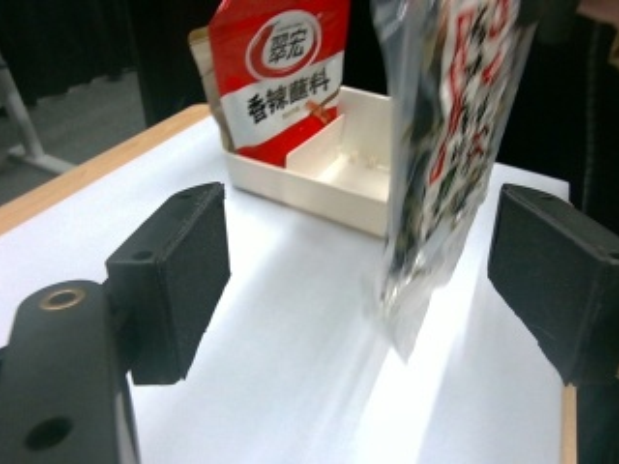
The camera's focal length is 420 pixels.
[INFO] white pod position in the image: no white pod visible
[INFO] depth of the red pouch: 433 millimeters
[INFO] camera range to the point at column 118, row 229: 429 millimeters
